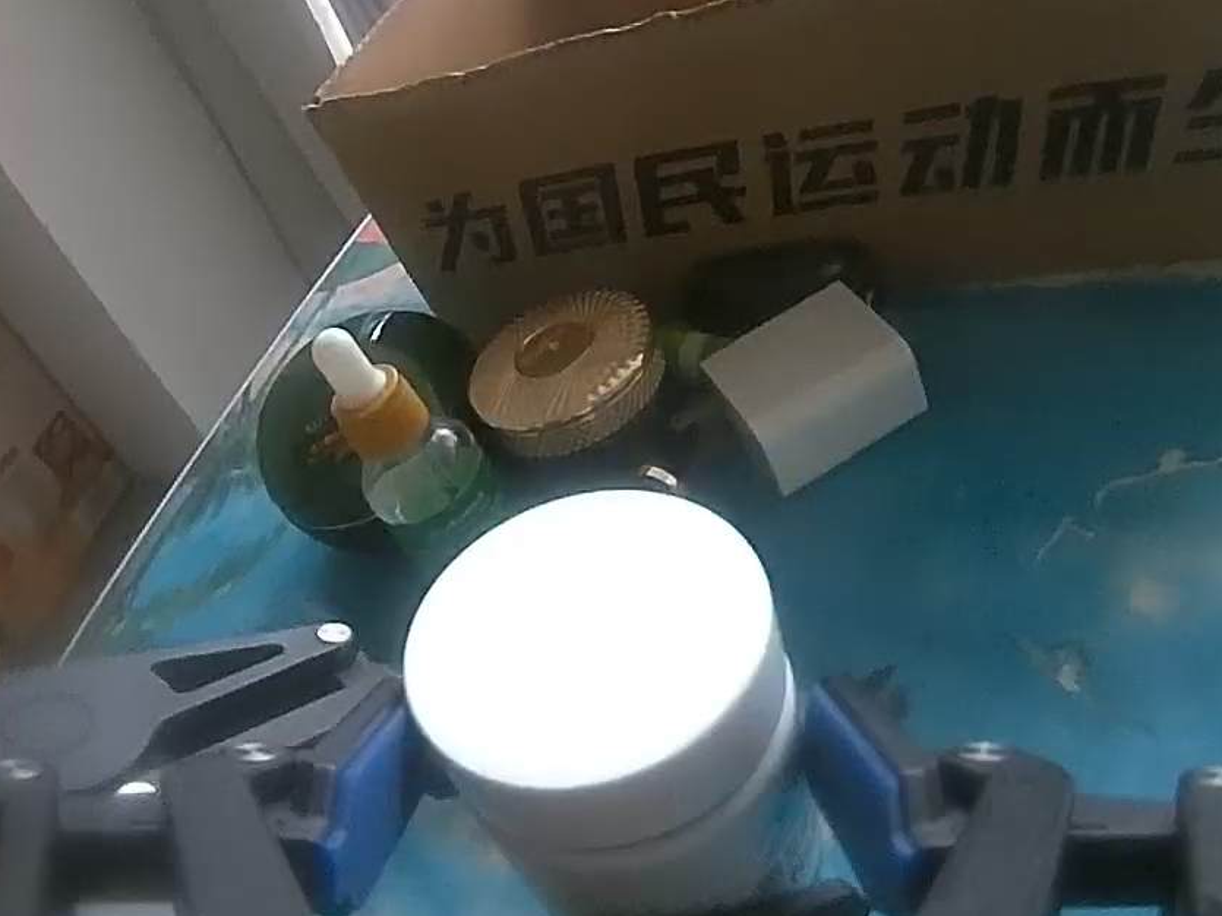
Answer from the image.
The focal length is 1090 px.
Looking at this photo, which side of the white charger block seen at (826, 373) holds the gold-lidded jar, left or right?
Answer:
left
Suppose a half-photo thumbnail must include the part of the cardboard box seen at (1013, 10). Which half, right or left, should it show?
Answer:
right
If this image were projected onto a thin translucent screen, which side of the gold-lidded jar would the white charger block seen at (826, 373) seem to be on, left or right, to someone standing behind the screen?
Answer:
left
